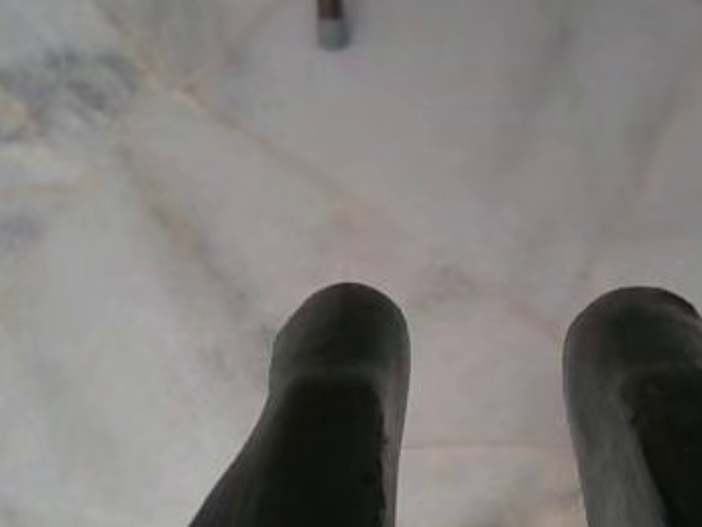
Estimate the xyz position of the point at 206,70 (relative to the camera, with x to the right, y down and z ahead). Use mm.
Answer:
(-117, -157, 697)

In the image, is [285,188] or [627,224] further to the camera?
[285,188]

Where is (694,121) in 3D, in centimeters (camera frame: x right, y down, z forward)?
(25.9, -10.8, 60.8)

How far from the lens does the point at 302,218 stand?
0.667m

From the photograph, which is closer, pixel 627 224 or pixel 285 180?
pixel 627 224

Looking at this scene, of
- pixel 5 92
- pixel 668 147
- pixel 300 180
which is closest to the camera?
pixel 668 147

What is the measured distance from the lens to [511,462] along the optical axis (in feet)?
2.016

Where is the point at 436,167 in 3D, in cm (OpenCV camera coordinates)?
(6.7, -7.4, 64.7)

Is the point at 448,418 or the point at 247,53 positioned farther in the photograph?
the point at 247,53

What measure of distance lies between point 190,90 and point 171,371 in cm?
22.9

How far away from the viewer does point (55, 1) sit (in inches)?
28.95

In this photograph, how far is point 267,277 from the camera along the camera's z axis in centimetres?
66.9

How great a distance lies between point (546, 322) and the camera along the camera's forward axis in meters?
0.618

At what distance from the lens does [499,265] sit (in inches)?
24.79

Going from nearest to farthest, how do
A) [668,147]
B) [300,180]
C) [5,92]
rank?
[668,147], [300,180], [5,92]

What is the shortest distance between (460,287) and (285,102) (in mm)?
205

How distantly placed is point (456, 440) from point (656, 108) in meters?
0.295

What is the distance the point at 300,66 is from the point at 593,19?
234mm

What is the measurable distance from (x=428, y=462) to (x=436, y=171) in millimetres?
225

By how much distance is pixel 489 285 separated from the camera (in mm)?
630

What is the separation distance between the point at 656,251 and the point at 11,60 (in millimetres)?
558

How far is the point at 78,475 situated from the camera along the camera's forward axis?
2.272ft

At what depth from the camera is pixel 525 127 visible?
634 mm
